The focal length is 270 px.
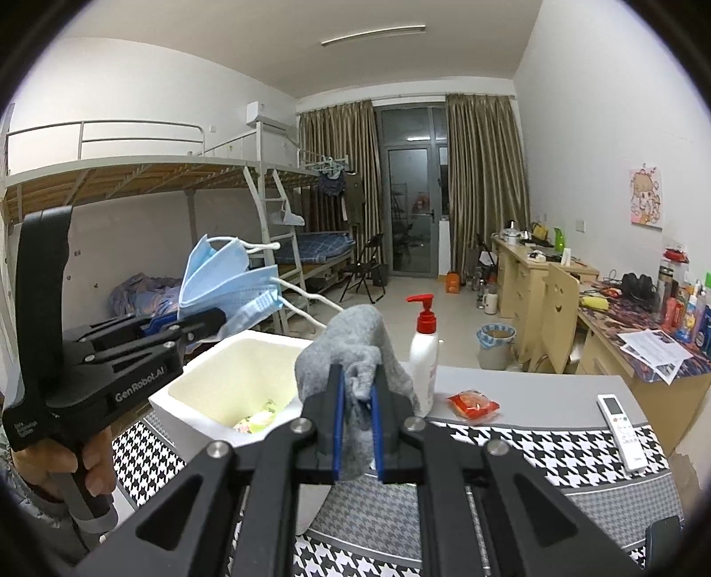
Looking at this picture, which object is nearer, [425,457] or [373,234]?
[425,457]

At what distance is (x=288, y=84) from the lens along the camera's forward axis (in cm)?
289.6

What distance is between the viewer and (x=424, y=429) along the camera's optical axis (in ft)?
0.234

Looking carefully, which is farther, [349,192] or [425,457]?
[349,192]

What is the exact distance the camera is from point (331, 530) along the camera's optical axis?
8.57 inches

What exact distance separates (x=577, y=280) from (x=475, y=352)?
1.242 metres

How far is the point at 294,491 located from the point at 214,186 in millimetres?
2934

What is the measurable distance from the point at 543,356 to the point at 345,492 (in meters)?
1.302

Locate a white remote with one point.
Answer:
[622,431]

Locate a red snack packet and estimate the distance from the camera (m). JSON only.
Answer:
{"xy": [473, 404], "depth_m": 0.370}

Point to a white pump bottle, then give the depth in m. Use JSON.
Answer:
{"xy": [425, 360], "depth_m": 0.345}

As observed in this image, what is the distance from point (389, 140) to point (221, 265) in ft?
13.038

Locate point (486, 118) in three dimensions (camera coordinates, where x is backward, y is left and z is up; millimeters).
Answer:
(-2666, -1715, 2420)

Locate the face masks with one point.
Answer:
(227, 280)

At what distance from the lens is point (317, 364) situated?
0.416 ft

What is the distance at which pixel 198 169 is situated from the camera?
1.467 meters

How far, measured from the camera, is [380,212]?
3.634m

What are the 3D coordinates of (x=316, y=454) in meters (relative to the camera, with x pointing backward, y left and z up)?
(-0.067, 0.011, -0.042)

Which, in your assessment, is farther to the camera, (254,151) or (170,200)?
(254,151)

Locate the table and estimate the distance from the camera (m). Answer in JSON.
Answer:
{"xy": [556, 448], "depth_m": 0.270}

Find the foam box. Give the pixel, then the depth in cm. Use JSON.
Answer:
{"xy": [231, 377], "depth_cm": 31.5}

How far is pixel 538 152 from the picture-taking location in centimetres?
218.5

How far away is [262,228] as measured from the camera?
68.92 inches
